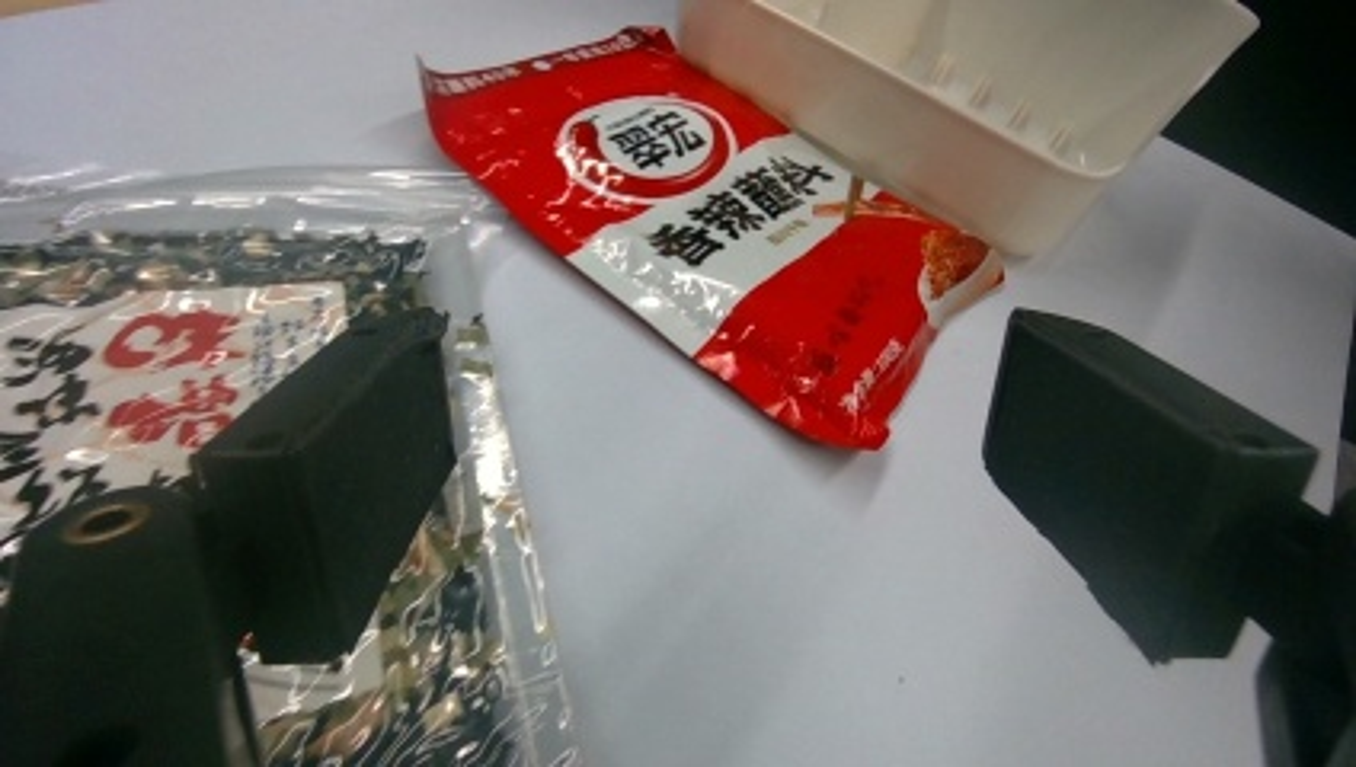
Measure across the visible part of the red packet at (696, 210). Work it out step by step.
Real span ≈ 21.5 cm
Endpoints: (485, 71), (922, 360)
Span in the image = √((922 − 485)² + (360 − 71)²) = 524 px
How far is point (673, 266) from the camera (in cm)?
24.3
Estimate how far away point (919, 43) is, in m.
0.396
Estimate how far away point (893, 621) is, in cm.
19.1
